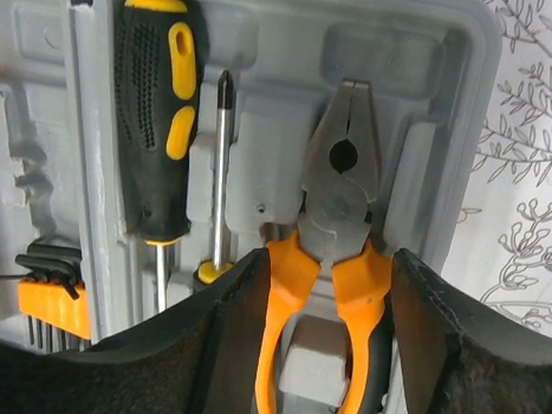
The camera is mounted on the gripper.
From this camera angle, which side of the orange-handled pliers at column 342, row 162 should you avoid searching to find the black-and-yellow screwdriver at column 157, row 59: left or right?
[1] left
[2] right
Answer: [2] right
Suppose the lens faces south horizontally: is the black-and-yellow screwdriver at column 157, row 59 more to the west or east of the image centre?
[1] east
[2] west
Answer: [1] east
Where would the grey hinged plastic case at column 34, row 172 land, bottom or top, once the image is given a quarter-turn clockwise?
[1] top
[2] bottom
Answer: [1] top
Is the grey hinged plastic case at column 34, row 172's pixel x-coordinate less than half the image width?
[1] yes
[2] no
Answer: [1] yes
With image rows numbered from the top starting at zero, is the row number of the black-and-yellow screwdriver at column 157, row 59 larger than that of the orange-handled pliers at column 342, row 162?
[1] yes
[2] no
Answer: [2] no
